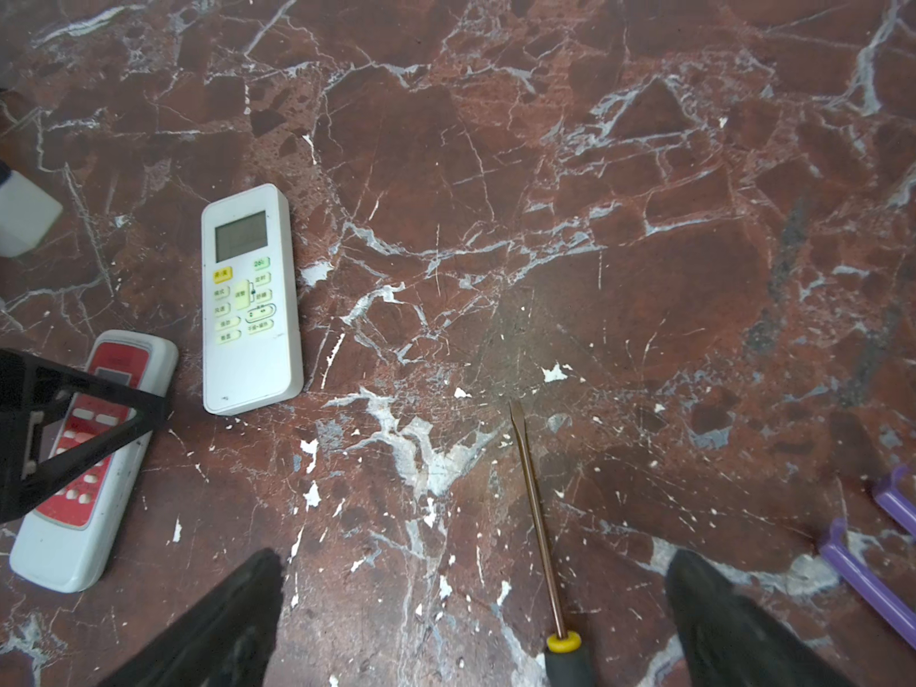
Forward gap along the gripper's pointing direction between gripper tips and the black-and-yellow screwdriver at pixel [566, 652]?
Counting only the direction the gripper points, the black-and-yellow screwdriver at pixel [566, 652] is ahead of the jaw tips by 2.6 centimeters.
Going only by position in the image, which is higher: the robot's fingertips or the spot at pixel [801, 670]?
In the image, the robot's fingertips appear higher than the spot at pixel [801, 670].
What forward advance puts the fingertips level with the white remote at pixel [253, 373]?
The approach-axis offset between the TCP and the white remote at pixel [253, 373] is 12.4 centimeters.
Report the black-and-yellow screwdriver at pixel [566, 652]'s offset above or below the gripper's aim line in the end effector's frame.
The up/down move of the end effector in its own frame that lines it up with the black-and-yellow screwdriver at pixel [566, 652] is 8.7 centimeters down.
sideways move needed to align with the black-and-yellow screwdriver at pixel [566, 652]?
The sideways correction needed to align the end effector with the black-and-yellow screwdriver at pixel [566, 652] is 4.1 centimeters right.
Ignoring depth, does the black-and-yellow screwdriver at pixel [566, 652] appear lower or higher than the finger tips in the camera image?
In the camera image, the black-and-yellow screwdriver at pixel [566, 652] appears lower than the finger tips.
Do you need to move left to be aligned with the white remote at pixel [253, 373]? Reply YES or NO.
YES
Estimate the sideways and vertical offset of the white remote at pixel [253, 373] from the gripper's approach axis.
To center the white remote at pixel [253, 373] on the tool axis, the gripper moves 11.7 centimeters left and 2.1 centimeters down.
